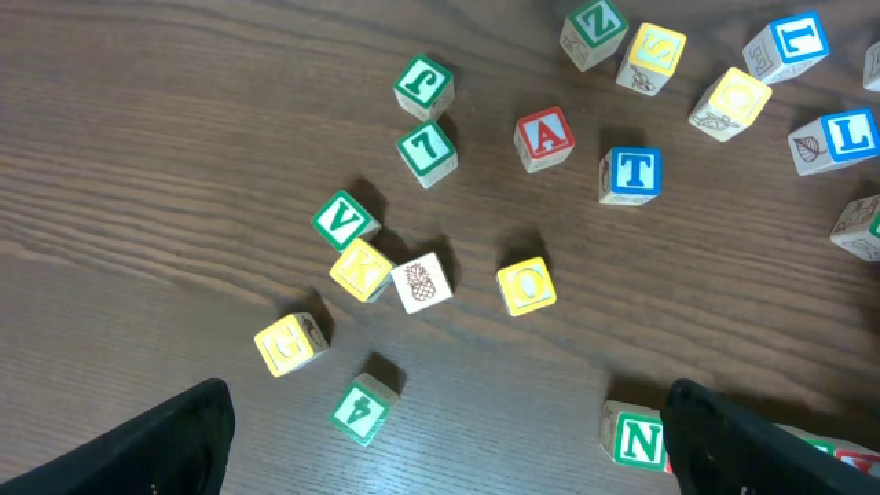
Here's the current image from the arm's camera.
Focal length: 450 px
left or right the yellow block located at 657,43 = right
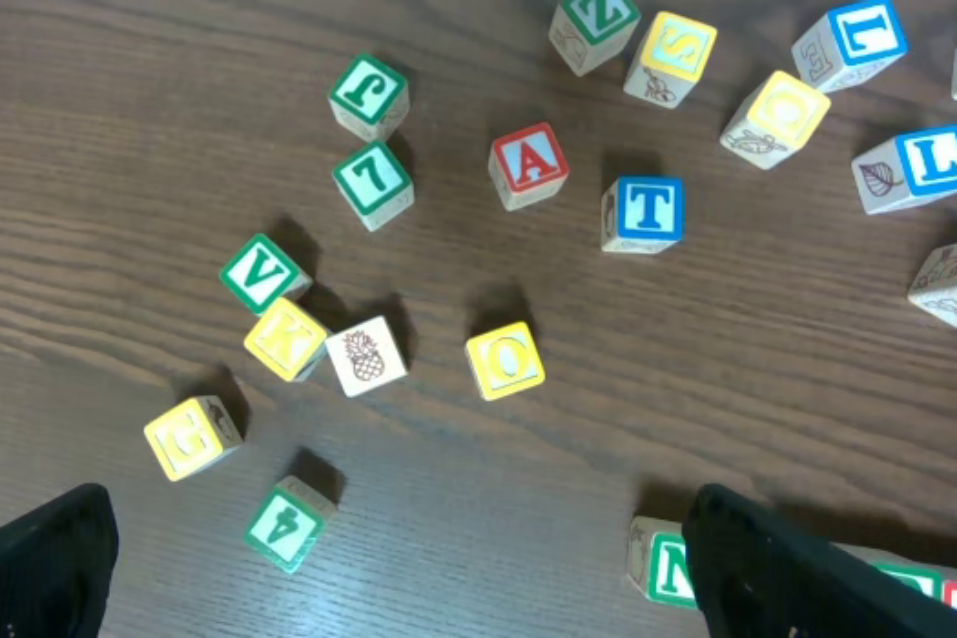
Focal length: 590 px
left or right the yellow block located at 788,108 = right
